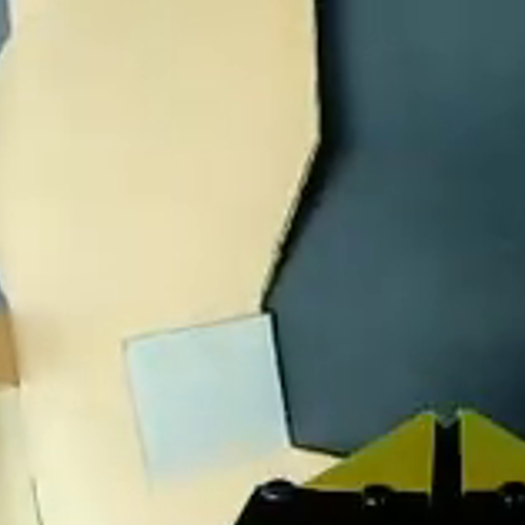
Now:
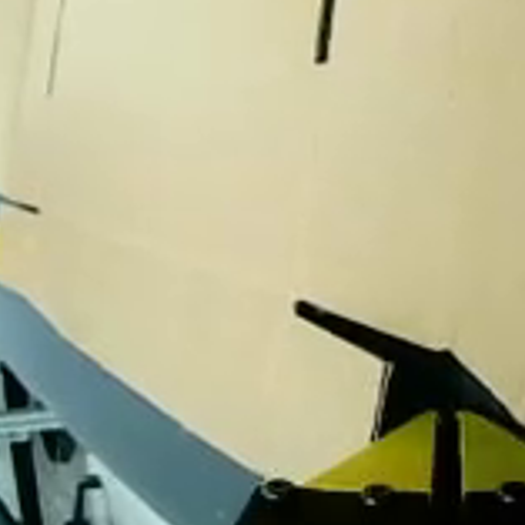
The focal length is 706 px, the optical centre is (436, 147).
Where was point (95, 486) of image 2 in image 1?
out of view
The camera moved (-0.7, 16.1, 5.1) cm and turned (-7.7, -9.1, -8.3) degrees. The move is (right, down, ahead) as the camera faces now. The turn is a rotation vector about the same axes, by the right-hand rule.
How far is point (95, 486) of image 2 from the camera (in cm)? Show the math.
In image 1: out of view, so can't triangulate
Estimated depth ≈ 220.1 cm
